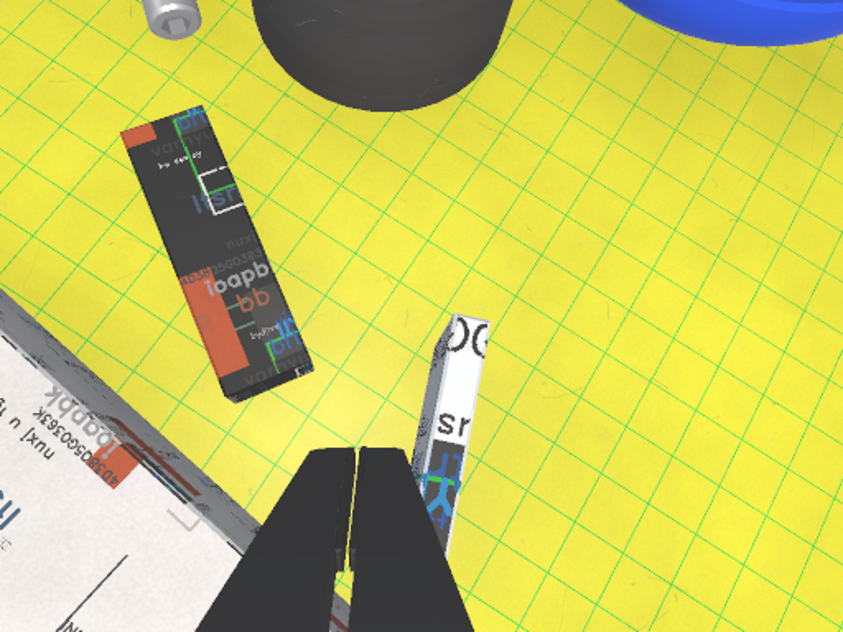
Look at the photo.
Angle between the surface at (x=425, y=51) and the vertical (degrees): 0°
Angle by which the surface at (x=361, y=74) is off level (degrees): 90°
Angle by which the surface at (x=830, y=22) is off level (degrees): 87°
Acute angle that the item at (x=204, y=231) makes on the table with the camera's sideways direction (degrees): 65°
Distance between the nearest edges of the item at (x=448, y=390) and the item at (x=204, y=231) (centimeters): 3 centimeters
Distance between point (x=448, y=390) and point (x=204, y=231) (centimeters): 8 centimeters
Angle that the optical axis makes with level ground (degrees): 75°
